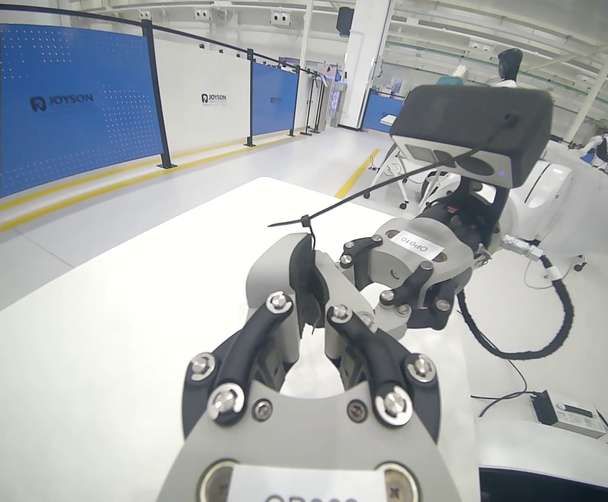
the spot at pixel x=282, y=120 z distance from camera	3694 mm
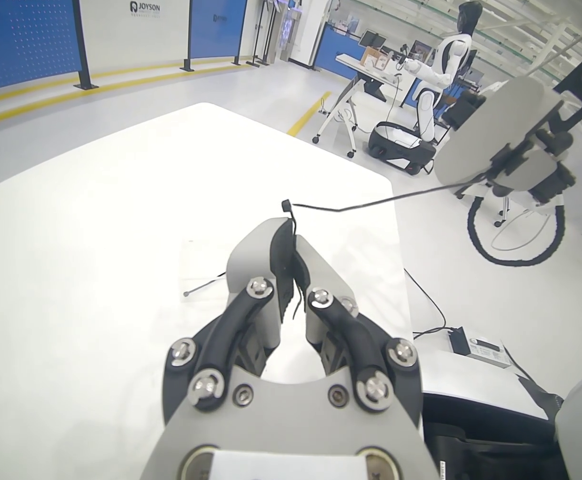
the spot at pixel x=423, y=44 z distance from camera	4273 mm
